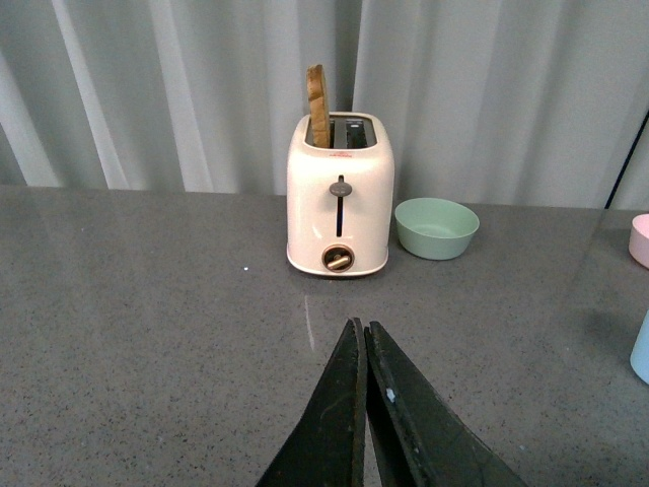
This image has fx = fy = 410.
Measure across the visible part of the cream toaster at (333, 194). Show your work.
True size ≈ 12.2 cm
Endpoints: (287, 194), (391, 194)
Size in the image = 391 - 287 = 104 px
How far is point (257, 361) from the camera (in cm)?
40.9
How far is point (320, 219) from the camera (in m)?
0.470
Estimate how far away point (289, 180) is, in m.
0.470
